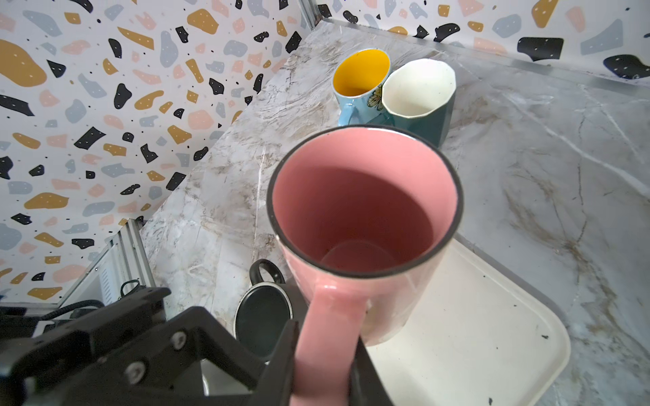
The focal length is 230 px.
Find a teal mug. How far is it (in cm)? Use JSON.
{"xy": [418, 95], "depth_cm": 31.0}
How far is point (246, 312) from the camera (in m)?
0.270
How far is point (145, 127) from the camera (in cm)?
54.2
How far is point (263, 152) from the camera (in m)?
0.509
